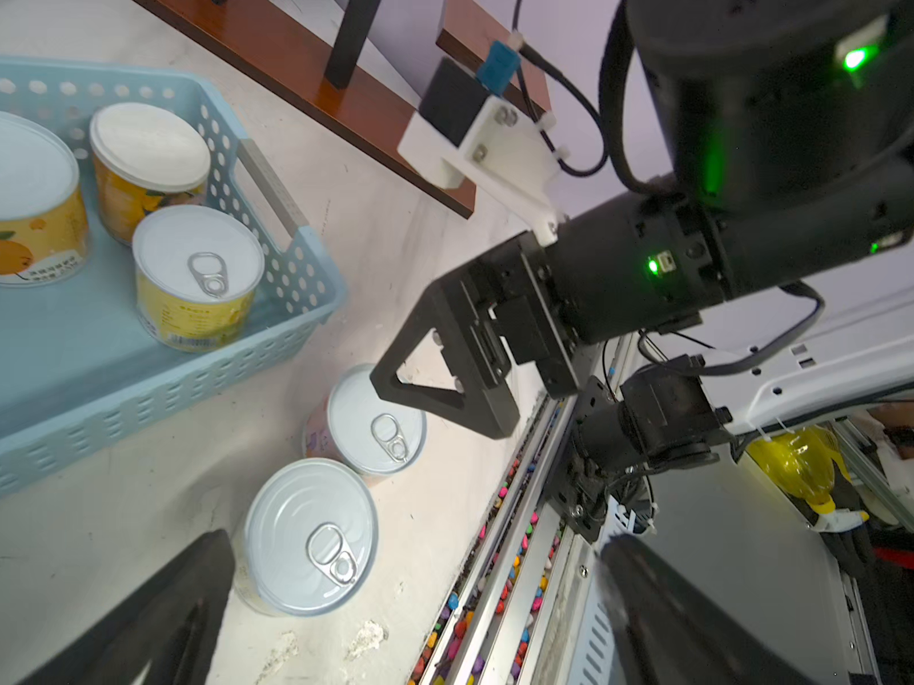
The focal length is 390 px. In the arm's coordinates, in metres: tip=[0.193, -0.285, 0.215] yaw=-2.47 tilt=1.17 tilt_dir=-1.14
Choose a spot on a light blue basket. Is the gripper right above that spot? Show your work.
Light blue basket: at (25, 377)
Going straight down, the gripper lands at: (285, 598)
Gap right in the image ≈ -0.161 m
Gap up in the image ≈ 0.101 m
Image right, in the arm's axes = (cos(yaw), sin(yaw)) = (cos(-2.47), sin(-2.47)) = (-0.783, -0.622)
Image up, in the arm's axes = (-sin(yaw), cos(yaw)) = (0.622, -0.783)
Move = gap right × image right + gap up × image up = -0.161 × (-0.783, -0.622) + 0.101 × (0.622, -0.783) = (0.189, 0.021) m
New position = tip + move = (0.193, -0.285) + (0.189, 0.021) = (0.382, -0.264) m
Distance to move = √(0.189² + 0.021²) = 0.190 m
Lined up (within 0.02 m)? 0.190 ≥ 0.02, so no
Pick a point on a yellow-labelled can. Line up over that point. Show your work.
Yellow-labelled can: at (196, 250)
Going straight down, the gripper lands at: (285, 598)
Gap right in the image ≈ -0.097 m
Gap up in the image ≈ 0.177 m
Image right, in the arm's axes = (cos(yaw), sin(yaw)) = (cos(-2.47), sin(-2.47)) = (-0.783, -0.622)
Image up, in the arm's axes = (-sin(yaw), cos(yaw)) = (0.622, -0.783)
Move = gap right × image right + gap up × image up = -0.097 × (-0.783, -0.622) + 0.177 × (0.622, -0.783) = (0.186, -0.078) m
New position = tip + move = (0.193, -0.285) + (0.186, -0.078) = (0.379, -0.363) m
Distance to move = √(0.186² + (-0.078)²) = 0.202 m
Lined up before the move (within 0.02 m)? 0.202 ≥ 0.02, so no
